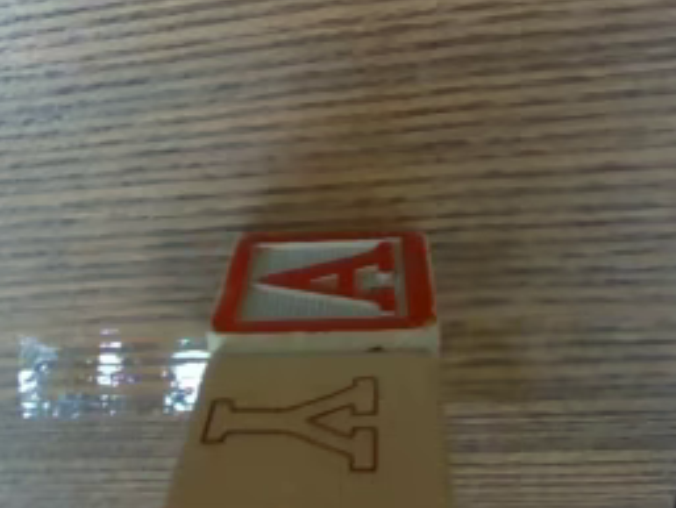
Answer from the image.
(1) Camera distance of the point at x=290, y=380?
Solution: 104 millimeters
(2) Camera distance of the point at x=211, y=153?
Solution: 132 millimeters
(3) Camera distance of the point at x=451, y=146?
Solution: 130 millimeters
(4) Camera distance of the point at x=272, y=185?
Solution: 134 millimeters
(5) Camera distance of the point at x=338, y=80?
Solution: 126 millimeters
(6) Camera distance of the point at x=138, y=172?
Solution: 133 millimeters
